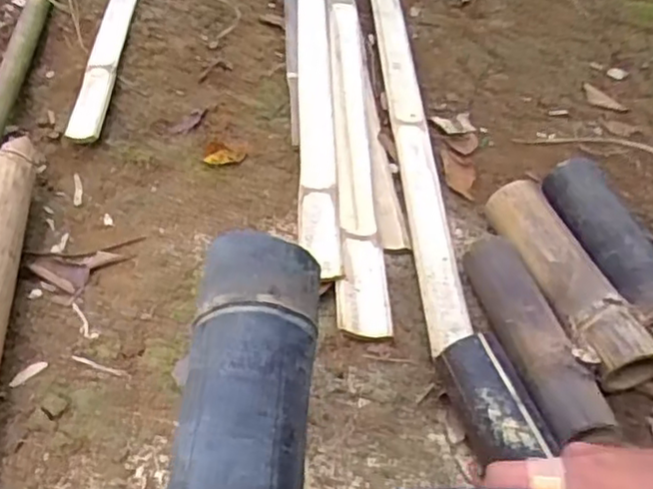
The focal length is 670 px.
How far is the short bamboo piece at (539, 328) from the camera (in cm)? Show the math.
Edges: (477, 240), (590, 436)
True span ≈ 22.7 cm
Apparent span = √((590 - 477)² + (436 - 240)²) = 226 px
Depth = focal length × true span / apparent span = 670 × 22.7 / 226 = 67.3 cm
